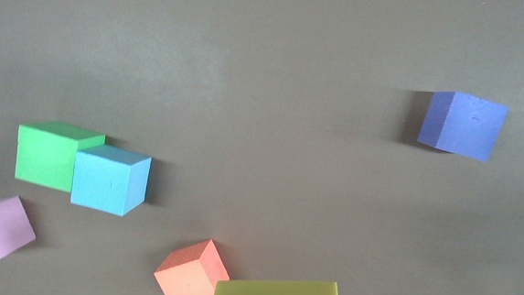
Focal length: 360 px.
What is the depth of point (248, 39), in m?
0.40
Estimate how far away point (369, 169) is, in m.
0.44
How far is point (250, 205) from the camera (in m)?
0.46
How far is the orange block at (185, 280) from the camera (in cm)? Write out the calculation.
Actual span ≈ 8.0 cm
Endpoints: (162, 291), (222, 263)
Span in pixels = √((222 - 162)² + (291 - 263)²) = 66 px
Depth = focal length × actual span / span in pixels = 360 × 8.0 / 66 = 43.6 cm
